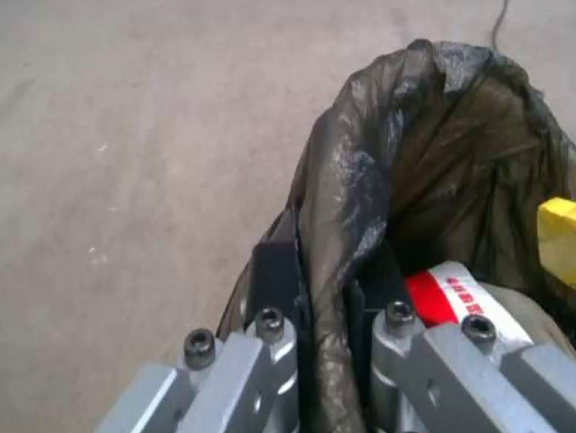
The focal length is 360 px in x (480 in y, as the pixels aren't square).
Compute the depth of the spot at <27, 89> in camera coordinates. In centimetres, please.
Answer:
106.0 centimetres
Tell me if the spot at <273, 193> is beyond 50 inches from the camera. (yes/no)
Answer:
No
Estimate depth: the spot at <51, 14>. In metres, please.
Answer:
1.350 metres
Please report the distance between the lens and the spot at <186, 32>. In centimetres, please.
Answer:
121.3 centimetres
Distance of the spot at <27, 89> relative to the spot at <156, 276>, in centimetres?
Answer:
74.8 centimetres
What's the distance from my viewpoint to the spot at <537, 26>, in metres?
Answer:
1.158 metres
